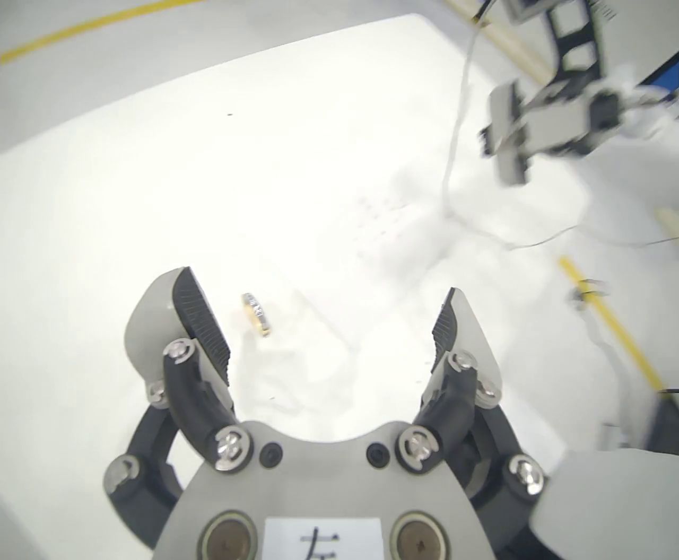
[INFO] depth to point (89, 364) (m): 0.23
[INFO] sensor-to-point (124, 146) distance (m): 0.29
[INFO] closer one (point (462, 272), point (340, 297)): point (340, 297)
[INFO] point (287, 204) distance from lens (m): 0.32
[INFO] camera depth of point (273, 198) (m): 0.32
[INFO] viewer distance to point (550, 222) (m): 0.47
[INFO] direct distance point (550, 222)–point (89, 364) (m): 0.72
